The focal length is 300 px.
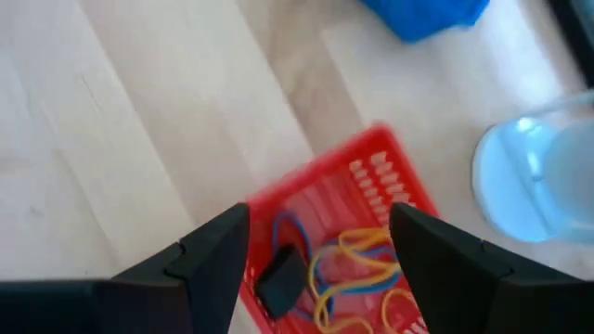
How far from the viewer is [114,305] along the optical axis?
0.122 ft

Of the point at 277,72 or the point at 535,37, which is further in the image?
the point at 535,37

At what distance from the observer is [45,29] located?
18.1 centimetres

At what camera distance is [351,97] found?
0.229 meters

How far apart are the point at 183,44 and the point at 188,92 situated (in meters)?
0.033

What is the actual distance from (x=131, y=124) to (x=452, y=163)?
240mm

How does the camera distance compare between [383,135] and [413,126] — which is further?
[413,126]

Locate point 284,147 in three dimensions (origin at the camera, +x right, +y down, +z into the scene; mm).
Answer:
(-8, -12, 211)

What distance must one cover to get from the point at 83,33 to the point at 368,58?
0.196 m

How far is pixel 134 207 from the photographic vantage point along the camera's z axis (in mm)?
183

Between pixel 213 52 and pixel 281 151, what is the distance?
0.082 metres

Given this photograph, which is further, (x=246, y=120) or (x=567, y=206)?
(x=567, y=206)

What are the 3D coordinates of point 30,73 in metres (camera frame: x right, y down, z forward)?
(-0.156, -0.054, 0.176)

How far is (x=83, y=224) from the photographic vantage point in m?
0.175

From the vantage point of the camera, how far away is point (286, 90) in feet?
0.710

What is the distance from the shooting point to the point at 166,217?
7.37 inches

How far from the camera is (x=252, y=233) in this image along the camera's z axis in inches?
7.76

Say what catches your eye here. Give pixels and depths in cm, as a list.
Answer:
- red basket (372,200): 20.9 cm
